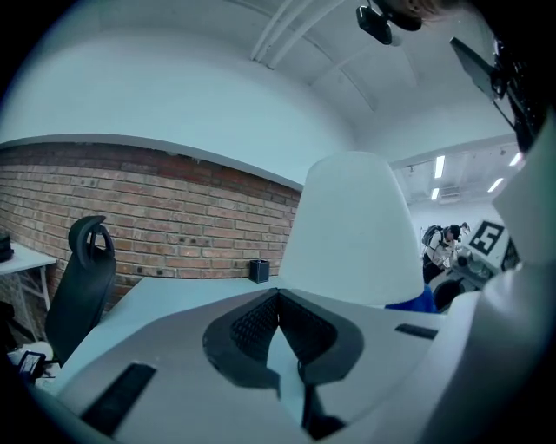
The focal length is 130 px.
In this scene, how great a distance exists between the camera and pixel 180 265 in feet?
1.93

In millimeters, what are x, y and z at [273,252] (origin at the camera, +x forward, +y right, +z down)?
(919, -30, 212)

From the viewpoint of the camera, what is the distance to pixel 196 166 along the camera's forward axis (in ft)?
2.21

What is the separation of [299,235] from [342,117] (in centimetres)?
256.9

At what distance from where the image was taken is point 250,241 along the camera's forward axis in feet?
2.73

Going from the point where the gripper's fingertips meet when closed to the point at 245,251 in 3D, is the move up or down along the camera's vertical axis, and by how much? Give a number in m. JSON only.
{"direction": "down", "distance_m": 0.124}

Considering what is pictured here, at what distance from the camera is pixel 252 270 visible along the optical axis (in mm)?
739

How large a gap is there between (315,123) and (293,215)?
1.06 metres

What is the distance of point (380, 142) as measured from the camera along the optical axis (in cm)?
150.7

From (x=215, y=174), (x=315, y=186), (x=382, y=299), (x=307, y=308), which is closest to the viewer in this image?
(x=307, y=308)

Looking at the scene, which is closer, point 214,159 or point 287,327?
point 287,327

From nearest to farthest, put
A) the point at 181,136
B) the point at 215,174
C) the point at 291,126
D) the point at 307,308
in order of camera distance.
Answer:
1. the point at 307,308
2. the point at 181,136
3. the point at 215,174
4. the point at 291,126

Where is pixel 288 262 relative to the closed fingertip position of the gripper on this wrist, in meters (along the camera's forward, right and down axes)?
(0.046, 0.006, -0.005)

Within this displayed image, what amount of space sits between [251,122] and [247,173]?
14.18 inches

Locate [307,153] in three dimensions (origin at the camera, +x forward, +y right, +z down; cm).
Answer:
(102.9, 25.3, -59.4)

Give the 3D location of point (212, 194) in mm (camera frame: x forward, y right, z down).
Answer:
(720, -384, -169)

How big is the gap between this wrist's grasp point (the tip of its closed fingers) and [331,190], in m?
0.12

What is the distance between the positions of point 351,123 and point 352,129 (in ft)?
0.70

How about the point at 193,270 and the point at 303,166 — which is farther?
the point at 303,166

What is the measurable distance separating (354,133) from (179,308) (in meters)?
2.94

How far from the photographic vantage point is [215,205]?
72.5 centimetres

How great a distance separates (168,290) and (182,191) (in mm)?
508

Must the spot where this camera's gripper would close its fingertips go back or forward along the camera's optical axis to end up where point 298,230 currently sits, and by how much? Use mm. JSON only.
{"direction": "forward", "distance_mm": 51}

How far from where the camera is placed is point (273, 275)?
0.90 metres

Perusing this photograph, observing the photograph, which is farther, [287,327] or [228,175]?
[228,175]

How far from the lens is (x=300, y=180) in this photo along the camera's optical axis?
946mm

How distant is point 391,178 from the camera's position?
128mm
